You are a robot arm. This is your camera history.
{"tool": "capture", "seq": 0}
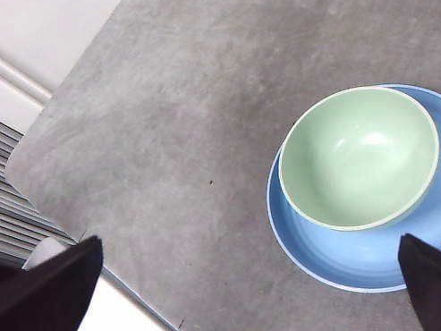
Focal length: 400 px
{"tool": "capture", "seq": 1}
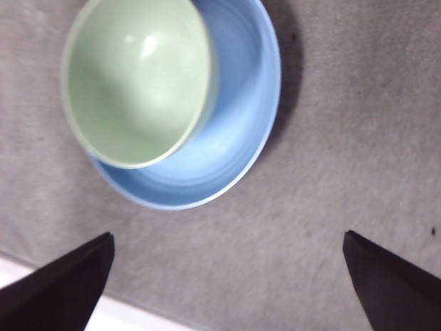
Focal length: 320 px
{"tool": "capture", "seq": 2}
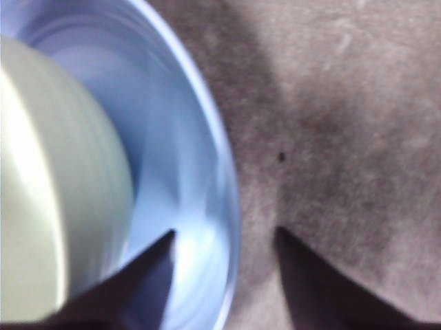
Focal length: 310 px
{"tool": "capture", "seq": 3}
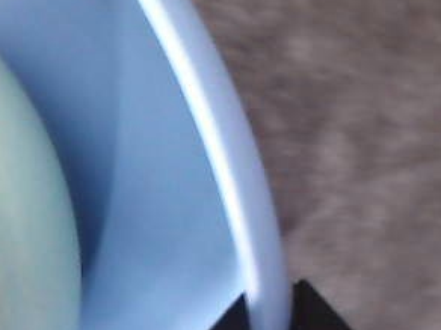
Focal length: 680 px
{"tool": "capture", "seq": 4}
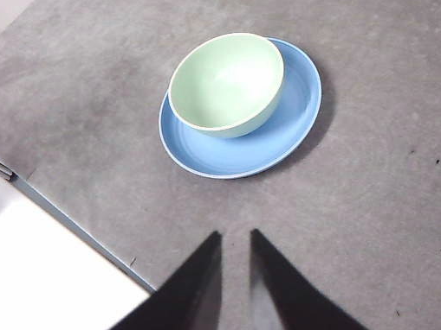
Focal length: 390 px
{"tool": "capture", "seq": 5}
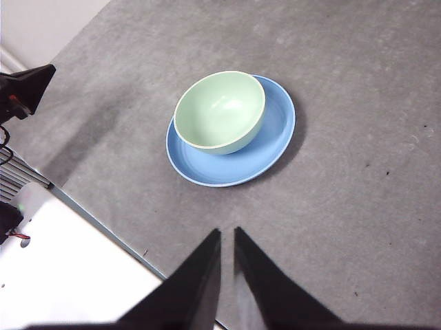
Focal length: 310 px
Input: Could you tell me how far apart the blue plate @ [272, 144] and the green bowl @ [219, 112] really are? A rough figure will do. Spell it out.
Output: One hundred six millimetres
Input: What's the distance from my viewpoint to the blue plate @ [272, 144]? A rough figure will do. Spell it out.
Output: Four hundred thirty-nine millimetres
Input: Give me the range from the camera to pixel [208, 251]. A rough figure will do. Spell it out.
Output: One hundred millimetres
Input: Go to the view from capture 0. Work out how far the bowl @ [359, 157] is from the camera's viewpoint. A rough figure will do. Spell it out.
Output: Three hundred eighty-eight millimetres
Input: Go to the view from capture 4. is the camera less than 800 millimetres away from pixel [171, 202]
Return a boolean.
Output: True
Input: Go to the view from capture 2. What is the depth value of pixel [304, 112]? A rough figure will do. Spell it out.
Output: One hundred nine millimetres
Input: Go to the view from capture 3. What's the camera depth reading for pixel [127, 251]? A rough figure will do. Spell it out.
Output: One hundred forty millimetres
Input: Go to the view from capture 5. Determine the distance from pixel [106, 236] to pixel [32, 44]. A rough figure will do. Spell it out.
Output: One thousand one hundred ninety-one millimetres
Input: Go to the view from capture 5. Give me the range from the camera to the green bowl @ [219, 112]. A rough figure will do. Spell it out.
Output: Four hundred eighty-eight millimetres
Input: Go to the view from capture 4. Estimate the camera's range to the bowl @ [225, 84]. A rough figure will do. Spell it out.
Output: Four hundred eighty-five millimetres
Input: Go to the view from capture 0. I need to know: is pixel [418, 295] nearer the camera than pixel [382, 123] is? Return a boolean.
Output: True
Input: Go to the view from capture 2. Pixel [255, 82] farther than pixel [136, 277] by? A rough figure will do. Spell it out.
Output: Thirty millimetres
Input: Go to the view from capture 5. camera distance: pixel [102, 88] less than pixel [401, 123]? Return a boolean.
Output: False
